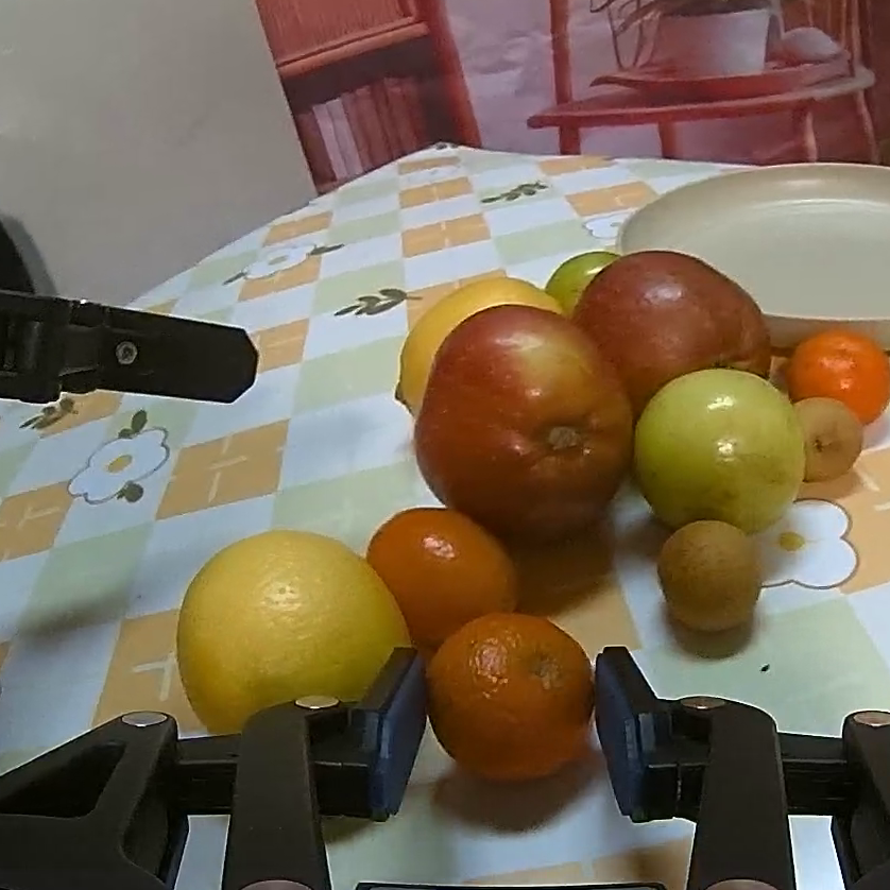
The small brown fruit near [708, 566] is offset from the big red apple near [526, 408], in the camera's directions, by 0.044 m to the right, 0.038 m down and 0.009 m back.
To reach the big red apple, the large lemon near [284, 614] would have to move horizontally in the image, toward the right.
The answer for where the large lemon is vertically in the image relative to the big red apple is down.
